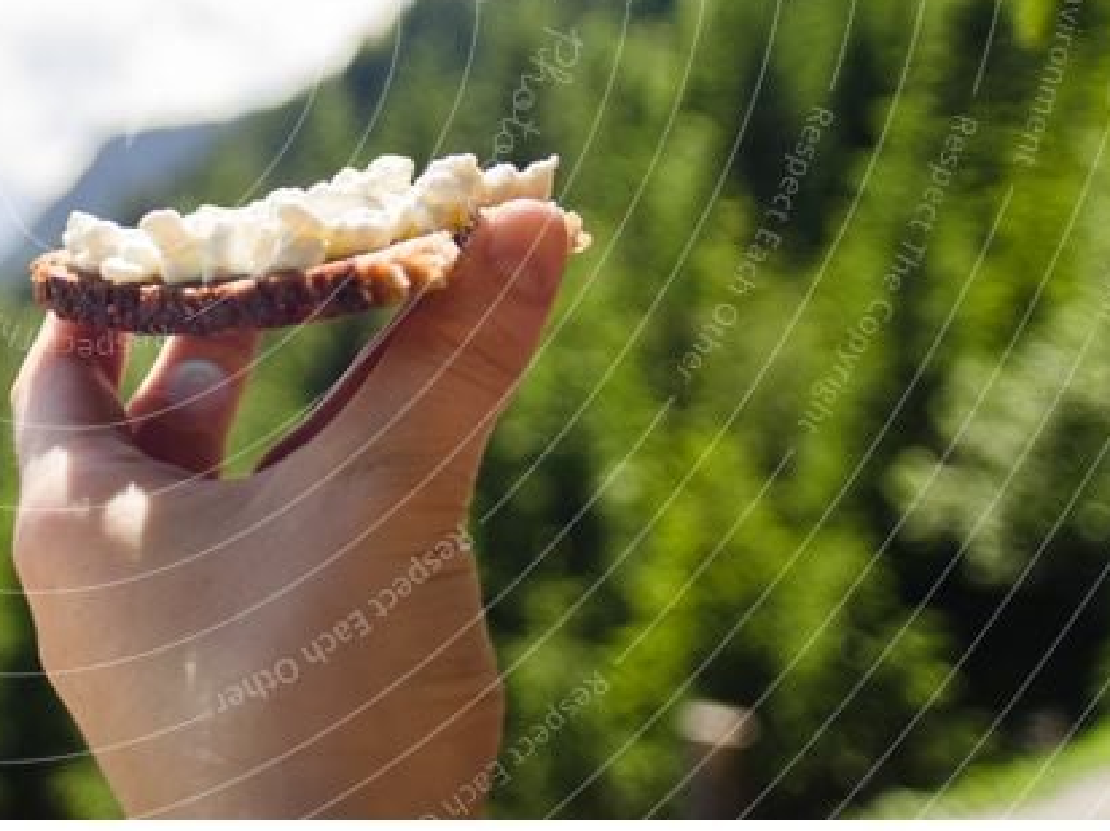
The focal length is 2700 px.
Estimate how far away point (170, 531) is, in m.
0.502
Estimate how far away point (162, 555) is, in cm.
50.2
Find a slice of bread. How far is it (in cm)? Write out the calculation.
Position in the image: (253, 294)
Opposite edges: (44, 305), (458, 262)
Span in pixels = sqrt((458 - 44)**2 + (305 - 262)**2) = 416 px
True span ~ 7.9 cm
Depth = focal length * true span / span in pixels = 2700 * 7.9 / 416 = 51.3 cm
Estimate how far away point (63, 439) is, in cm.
51.2
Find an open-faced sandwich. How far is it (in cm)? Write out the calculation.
Position in the image: (286, 248)
Opposite edges: (38, 297), (549, 194)
Span in pixels = sqrt((549 - 38)**2 + (297 - 194)**2) = 521 px
True span ~ 9.9 cm
Depth = focal length * true span / span in pixels = 2700 * 9.9 / 521 = 51.3 cm
